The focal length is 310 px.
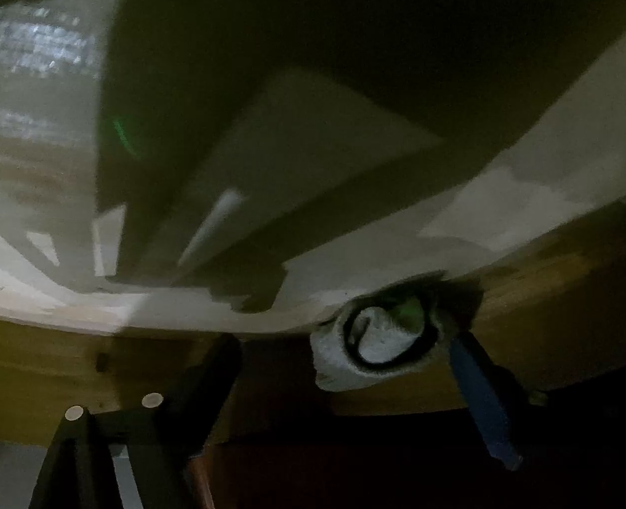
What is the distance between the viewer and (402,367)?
0.389 ft

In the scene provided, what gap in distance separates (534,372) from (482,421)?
0.290ft

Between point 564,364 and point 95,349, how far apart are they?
0.257 meters

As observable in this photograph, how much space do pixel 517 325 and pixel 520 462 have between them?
4.51 inches

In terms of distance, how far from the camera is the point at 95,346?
13.5 cm

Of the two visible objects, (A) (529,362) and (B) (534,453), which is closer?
(B) (534,453)

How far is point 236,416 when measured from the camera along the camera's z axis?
0.608ft

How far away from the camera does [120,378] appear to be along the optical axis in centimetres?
13.9

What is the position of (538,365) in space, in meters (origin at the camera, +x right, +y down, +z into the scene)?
(0.122, 0.062, 0.129)

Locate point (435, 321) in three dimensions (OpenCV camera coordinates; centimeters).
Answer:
(4.9, 2.7, 11.7)

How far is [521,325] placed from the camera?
141 mm

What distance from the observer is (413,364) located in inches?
4.66

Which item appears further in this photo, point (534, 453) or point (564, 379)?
point (564, 379)

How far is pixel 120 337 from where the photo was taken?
146 millimetres

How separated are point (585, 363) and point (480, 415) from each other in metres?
0.095

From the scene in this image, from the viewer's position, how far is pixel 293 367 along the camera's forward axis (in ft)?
0.722

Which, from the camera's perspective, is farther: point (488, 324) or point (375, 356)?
point (488, 324)
